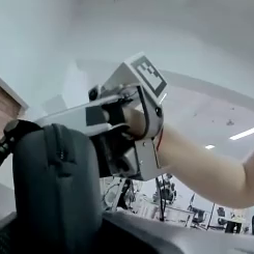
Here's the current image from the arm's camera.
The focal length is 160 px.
In this image, the depth of point [52, 153] is roughly 83 mm.
Seen from the camera, point [92, 33] lies at a depth of 1656 mm.
The case at [59, 236] has a depth from the camera of 73 mm.
